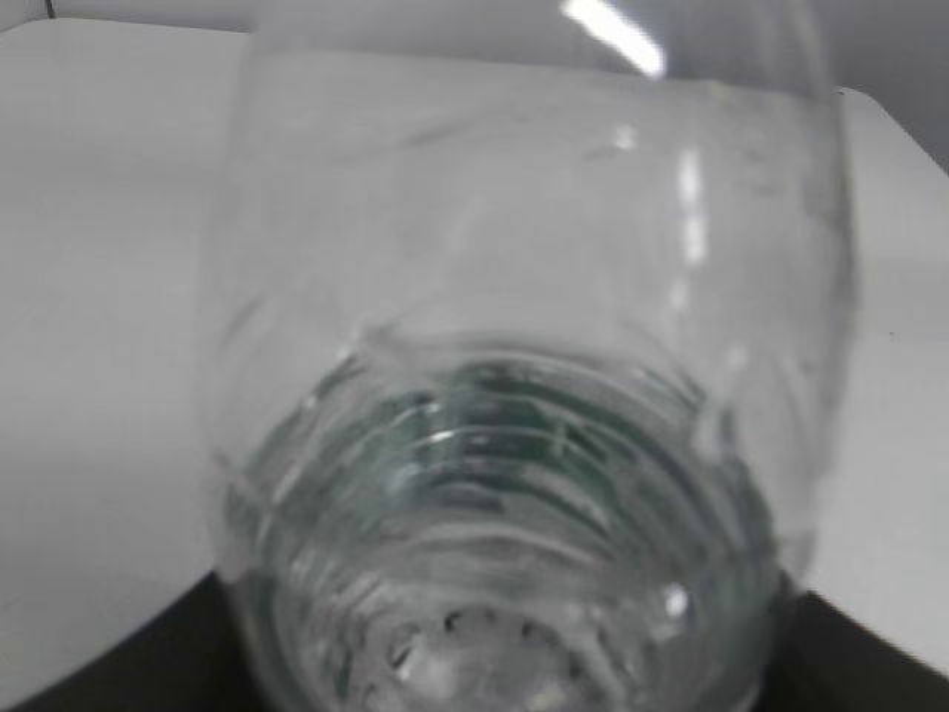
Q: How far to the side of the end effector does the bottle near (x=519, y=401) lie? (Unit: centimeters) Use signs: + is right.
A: +1
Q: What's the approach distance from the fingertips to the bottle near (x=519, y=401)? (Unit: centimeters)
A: 9
